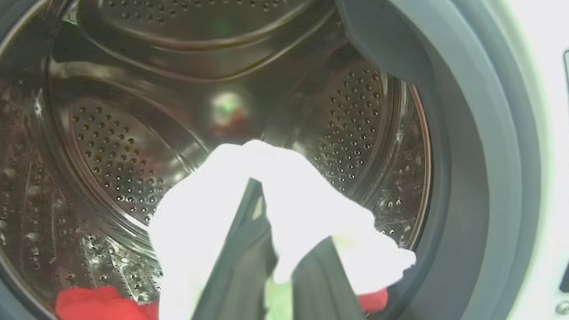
Say whether pixel column 538, row 161 is located less than 20 cm from the camera that shot this. Yep.
what's the real distance pixel column 507, row 292 to pixel column 480, row 204
(Unit: centimetres) roughly 4.2 cm
Pixel column 505, row 54 and pixel column 538, row 161: distance, in centimetres? Straight line: 4.7 cm.
How much distance separates the camera from pixel column 507, row 292, in centimetres? It's 16.8 cm away.
In this picture, how far from the camera is pixel column 505, row 54, in centimetres? About 13.4 cm.
How much is the distance from pixel column 520, row 78 to pixel column 554, row 194, in centimetres? Roughly 5.7 cm.
Pixel column 520, row 78 further away than pixel column 471, row 178? Nope.
Find the distance between pixel column 554, row 194 and the camera. (Unit: centimetres) 15.5 cm from the camera.
